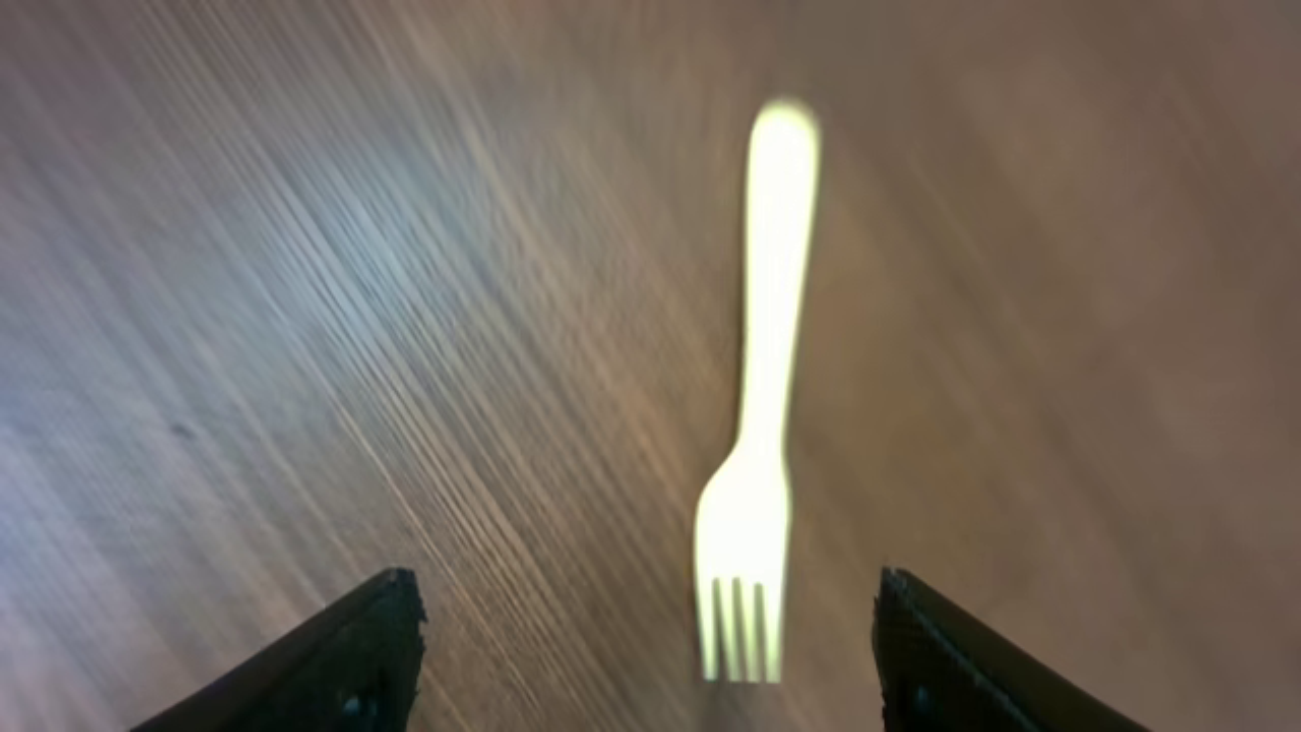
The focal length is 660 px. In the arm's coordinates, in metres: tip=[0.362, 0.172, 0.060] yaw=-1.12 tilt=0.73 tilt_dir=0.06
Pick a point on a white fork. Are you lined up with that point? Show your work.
White fork: pixel (742, 511)
Where the gripper would land if it went straight down: (554, 562)
Gap right in the image ~ 0.049 m
Gap up in the image ~ 0.013 m
Image right, in the arm's axes = (cos(yaw), sin(yaw)) = (cos(-1.12), sin(-1.12)) = (0.436, -0.900)
Image up, in the arm's axes = (-sin(yaw), cos(yaw)) = (0.900, 0.436)
Move = gap right * image right + gap up * image up = 0.049 * (0.436, -0.900) + 0.013 * (0.900, 0.436) = (0.033, -0.038) m
Goal = tip + move = (0.362, 0.172) + (0.033, -0.038) = (0.395, 0.134) m
Length of the move = sqrt(0.033**2 + (-0.038)**2) = 0.050 m
Lined up (within 0.02 m)? 0.050 >= 0.02, so no
